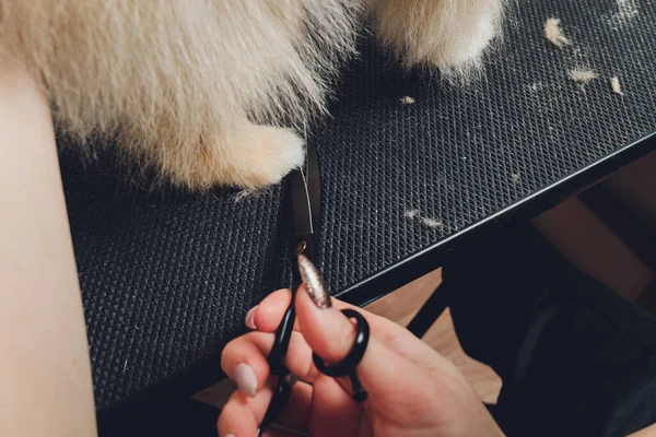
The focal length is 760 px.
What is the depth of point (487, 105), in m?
0.509
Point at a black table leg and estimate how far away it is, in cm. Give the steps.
Location: (431, 308)
Endpoints: (414, 334), (449, 281)
Size in pixels = √((449 − 414)² + (334 − 281)²) = 64 px
Physical size ≈ 5.5 cm
Depth = focal length × physical size ÷ size in pixels = 760 × 5.5 ÷ 64 = 65.3 cm
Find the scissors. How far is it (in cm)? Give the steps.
Location: (300, 246)
Endpoints: (260, 434), (313, 143)
Size in pixels = √((313 − 260)² + (434 − 143)²) = 296 px
Physical size ≈ 17.4 cm
Depth = focal length × physical size ÷ size in pixels = 760 × 17.4 ÷ 296 = 44.7 cm
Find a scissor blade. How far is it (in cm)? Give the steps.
Location: (301, 207)
Endpoints: (299, 168), (302, 237)
Size in pixels = √((302 − 299)² + (237 − 168)²) = 69 px
Physical size ≈ 4.2 cm
Depth = focal length × physical size ÷ size in pixels = 760 × 4.2 ÷ 69 = 46.3 cm
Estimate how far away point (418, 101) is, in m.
0.517
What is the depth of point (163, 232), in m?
0.466
